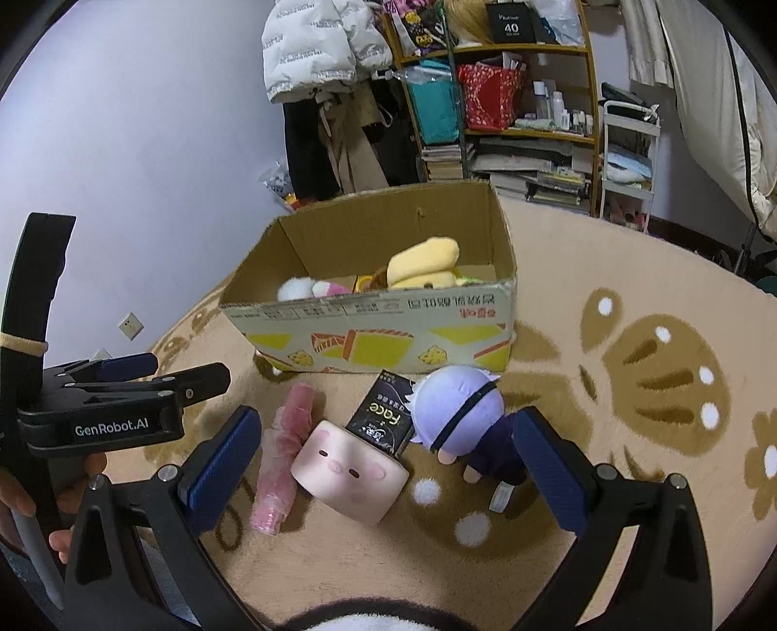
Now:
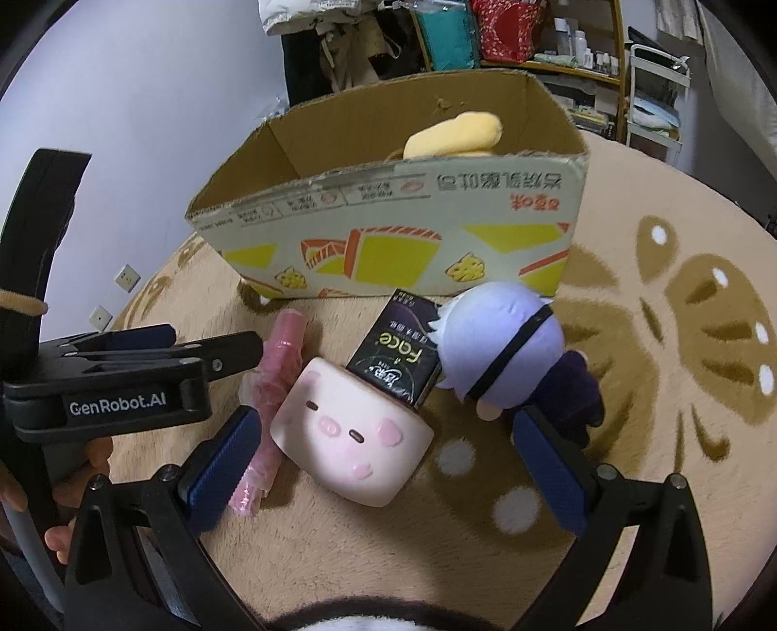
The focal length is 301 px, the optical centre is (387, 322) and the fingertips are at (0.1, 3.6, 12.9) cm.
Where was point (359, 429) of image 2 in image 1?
[356, 468]
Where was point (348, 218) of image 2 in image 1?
[347, 322]
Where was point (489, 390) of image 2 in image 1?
[445, 443]
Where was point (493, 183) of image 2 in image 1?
[446, 303]
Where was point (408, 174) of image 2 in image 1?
[388, 299]
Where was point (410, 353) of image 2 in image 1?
[392, 418]
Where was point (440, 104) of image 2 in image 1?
[419, 212]
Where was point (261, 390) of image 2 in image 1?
[282, 442]
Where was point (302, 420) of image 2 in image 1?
[315, 462]
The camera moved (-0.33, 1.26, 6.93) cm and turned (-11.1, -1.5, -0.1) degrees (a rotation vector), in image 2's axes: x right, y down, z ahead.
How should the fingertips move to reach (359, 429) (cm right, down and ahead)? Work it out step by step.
Same point in image 1: (356, 468)
Lens distortion: too large to triangulate
Depth: about 12.6 cm
Right of the camera: about -1.2 cm
Down from the camera: about 4.7 cm
From the fingertips = (right, down, depth) - fingertips = (-1.2, 4.7, 12.6) - (0.1, 3.6, 12.9) = (-1.3, 1.1, -0.3) cm
Would closing now pinch that exact spot? yes
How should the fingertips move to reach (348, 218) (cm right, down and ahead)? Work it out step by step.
Same point in image 1: (347, 322)
Lens distortion: too large to triangulate
Depth: about 15.3 cm
Right of the camera: about -2.0 cm
Down from the camera: about -5.6 cm
From the fingertips = (right, down, depth) - fingertips = (-2.0, -5.6, 15.3) - (0.1, 3.6, 12.9) = (-2.1, -9.2, 2.4) cm
Would closing now pinch that exact spot? no
